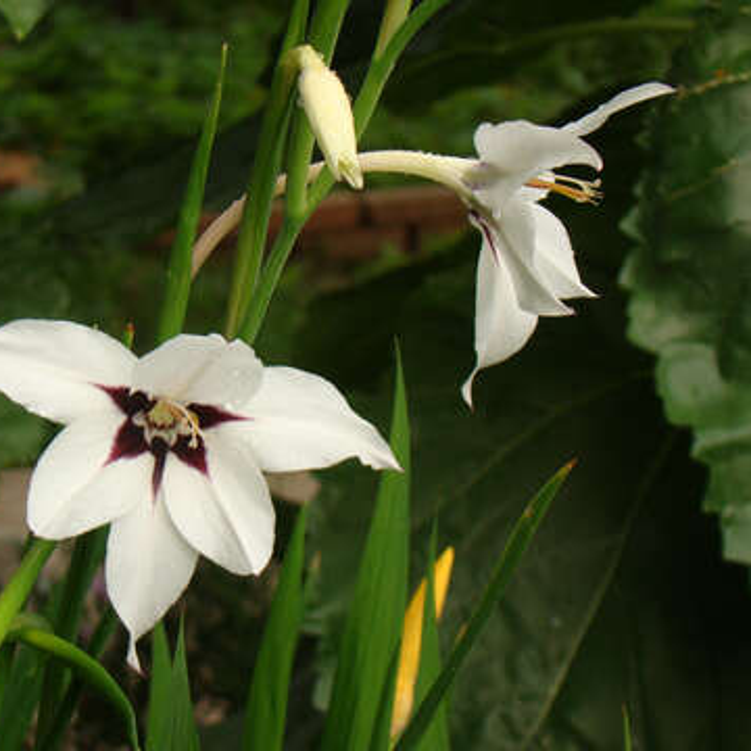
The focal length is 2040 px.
**Looking at the picture, what's the actual width of the flower bud? Reply in plain English.**
0.8 cm wide.

**the depth at the narrow green leaf seen at (190,217)? Reply in plain English.**
Roughly 40.2 cm.

**Distance of the narrow green leaf seen at (190,217) relative to the white flower seen at (161,449)? Reply in plain English.**
It comes to 4.6 cm.

**Work out how far the flower bud is from the camera's viewpoint. Reply in plain English.**
It's 37.3 cm away.

